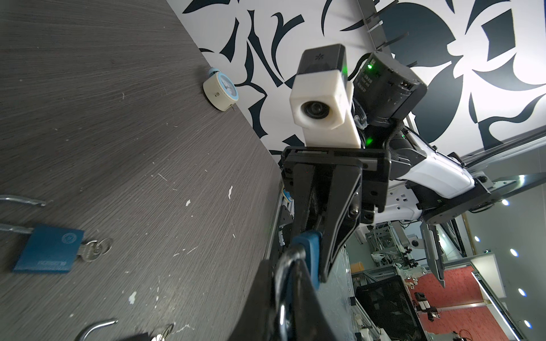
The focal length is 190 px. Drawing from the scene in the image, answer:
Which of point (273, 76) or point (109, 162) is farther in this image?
point (273, 76)

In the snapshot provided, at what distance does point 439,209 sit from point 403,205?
6.1cm

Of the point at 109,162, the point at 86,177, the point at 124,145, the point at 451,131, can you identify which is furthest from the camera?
the point at 451,131

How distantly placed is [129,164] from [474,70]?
2.802 ft

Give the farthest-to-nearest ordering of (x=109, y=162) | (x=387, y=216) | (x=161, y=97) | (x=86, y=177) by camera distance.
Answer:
(x=387, y=216), (x=161, y=97), (x=109, y=162), (x=86, y=177)

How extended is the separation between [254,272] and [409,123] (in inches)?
24.09

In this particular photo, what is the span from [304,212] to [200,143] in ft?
1.09

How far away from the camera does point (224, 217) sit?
384mm

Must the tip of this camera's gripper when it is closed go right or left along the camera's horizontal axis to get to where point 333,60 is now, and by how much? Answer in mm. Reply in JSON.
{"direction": "right", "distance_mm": 35}

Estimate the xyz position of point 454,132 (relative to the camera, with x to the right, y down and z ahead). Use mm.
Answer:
(575, -92, 627)

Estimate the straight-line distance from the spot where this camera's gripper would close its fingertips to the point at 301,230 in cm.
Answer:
5.5

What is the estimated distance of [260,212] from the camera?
49.8 cm

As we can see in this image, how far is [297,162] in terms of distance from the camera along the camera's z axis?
177 millimetres

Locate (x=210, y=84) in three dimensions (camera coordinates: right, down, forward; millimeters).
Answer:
(-176, -185, 482)

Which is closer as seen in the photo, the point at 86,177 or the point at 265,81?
the point at 86,177

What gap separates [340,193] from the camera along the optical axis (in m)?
0.15

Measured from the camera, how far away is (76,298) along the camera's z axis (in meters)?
0.18

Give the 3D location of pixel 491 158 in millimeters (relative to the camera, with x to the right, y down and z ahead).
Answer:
(692, -11, 623)

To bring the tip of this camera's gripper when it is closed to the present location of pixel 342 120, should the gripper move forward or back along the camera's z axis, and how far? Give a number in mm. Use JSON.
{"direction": "forward", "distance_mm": 30}

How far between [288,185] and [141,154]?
0.24m

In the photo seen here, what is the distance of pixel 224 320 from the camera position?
0.982 feet

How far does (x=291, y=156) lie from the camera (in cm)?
18.6

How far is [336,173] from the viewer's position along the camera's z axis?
157mm

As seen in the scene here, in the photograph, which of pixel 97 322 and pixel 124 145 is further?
pixel 124 145

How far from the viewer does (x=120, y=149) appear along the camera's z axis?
26.9cm

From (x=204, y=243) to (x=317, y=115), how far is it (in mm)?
293

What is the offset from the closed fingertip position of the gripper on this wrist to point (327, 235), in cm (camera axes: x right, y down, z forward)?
(3.5, -0.3, 4.0)
